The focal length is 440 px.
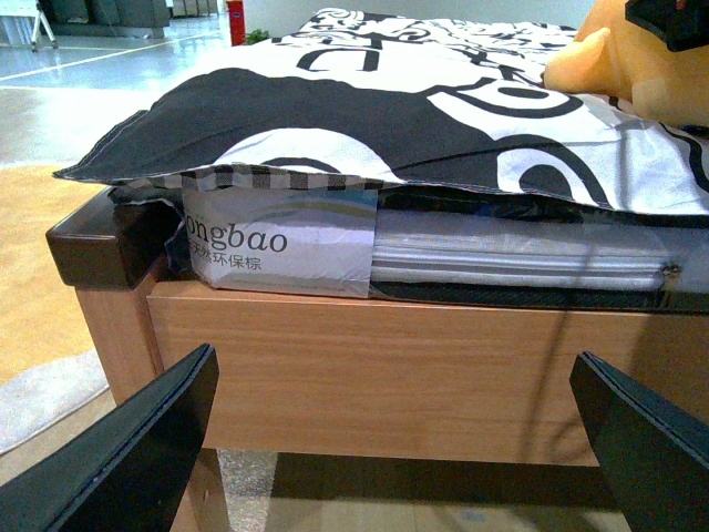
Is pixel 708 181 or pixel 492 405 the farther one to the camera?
pixel 492 405

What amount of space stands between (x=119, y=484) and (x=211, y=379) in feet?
0.106

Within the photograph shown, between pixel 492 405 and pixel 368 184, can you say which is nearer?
pixel 368 184

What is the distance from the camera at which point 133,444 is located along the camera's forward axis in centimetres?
6.8

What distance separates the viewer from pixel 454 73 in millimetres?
325

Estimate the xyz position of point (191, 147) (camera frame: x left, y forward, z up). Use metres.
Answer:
(0.084, 0.226, 0.064)

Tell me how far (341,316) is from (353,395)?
64 millimetres

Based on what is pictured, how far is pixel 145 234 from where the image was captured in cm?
25.7

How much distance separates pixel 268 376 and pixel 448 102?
20.6cm

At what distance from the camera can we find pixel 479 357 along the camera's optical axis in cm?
27.8

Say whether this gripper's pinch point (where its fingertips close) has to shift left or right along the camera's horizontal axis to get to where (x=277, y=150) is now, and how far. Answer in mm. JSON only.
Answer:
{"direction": "left", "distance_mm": 47}

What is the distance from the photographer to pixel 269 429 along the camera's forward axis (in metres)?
0.314

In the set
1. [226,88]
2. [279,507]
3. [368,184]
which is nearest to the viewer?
[368,184]

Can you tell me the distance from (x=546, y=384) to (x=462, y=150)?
0.165 metres

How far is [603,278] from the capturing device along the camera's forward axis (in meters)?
0.254

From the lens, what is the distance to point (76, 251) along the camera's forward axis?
0.753 feet

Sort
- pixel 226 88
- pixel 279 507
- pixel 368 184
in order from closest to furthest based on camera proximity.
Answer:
pixel 368 184 → pixel 226 88 → pixel 279 507

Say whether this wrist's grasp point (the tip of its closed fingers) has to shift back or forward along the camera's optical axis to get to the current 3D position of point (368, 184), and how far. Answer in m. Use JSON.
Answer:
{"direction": "forward", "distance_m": 0.122}

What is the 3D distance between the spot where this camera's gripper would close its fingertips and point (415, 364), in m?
0.187

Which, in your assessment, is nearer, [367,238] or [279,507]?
[367,238]

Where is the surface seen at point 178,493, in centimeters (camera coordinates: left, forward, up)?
(3.3, 8.3, -4.2)

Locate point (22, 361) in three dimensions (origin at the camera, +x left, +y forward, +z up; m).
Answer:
(0.683, 0.902, -0.184)

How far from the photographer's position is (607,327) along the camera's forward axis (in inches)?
10.50

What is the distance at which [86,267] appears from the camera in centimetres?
23.4

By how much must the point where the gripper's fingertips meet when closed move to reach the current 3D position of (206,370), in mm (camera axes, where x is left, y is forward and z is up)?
(40, -8, 1)

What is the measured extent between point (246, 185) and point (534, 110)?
0.175 metres

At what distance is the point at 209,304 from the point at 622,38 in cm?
32.7
